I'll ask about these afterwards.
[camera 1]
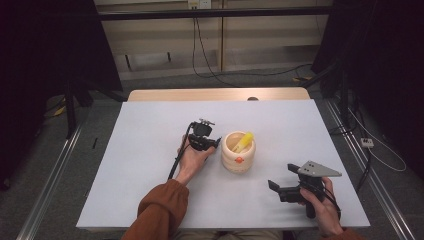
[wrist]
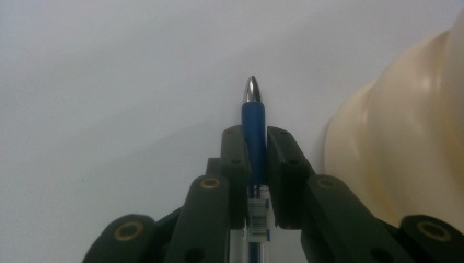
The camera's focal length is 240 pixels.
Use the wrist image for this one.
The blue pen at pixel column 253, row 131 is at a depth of 98 mm.
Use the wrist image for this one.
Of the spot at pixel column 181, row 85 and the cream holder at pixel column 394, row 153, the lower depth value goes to the cream holder at pixel column 394, row 153.
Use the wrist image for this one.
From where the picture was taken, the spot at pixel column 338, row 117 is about 129 mm away.
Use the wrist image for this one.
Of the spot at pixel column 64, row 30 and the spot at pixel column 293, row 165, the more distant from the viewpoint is the spot at pixel column 64, row 30.
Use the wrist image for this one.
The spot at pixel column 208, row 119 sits 128 mm from the camera.
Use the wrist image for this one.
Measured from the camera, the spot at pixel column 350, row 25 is 173 mm away.
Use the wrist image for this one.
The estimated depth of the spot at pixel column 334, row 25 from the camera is 170 mm.
